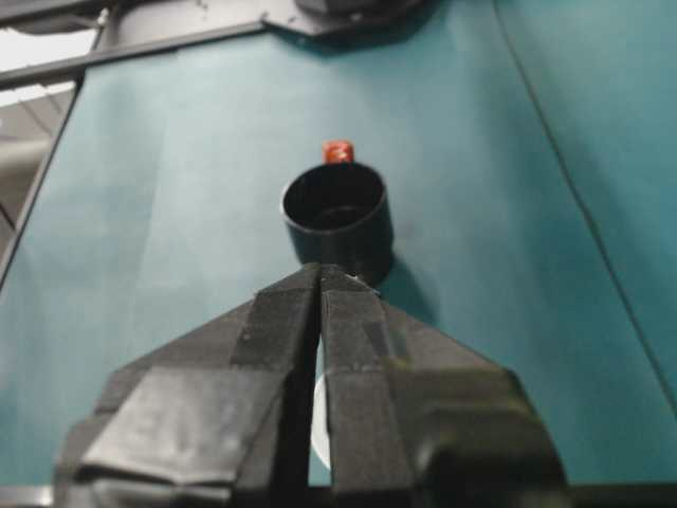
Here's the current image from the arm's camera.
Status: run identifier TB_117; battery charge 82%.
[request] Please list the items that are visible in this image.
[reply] Gripper fingers, black cup-like container, red part, teal surface, white round shape, dark bars.
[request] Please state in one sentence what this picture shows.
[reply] The picture shows a dark gripper positioned before a black cup-like container on a teal surface.
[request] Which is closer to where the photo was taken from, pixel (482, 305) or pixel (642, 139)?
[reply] pixel (482, 305)
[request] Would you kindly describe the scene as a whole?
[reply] A pair of dark gripper fingers extends from the bottom of the view towards a black, round, open-topped container with a red part behind it. These rest over a teal surface, on which a white round shape is partly hidden by the fingers and a thin dark line runs along the right side. Dark frame-like bars and a dark mechanical-looking object appear along the top and left edges.
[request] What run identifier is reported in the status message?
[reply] The reported run identifier is TB_117.
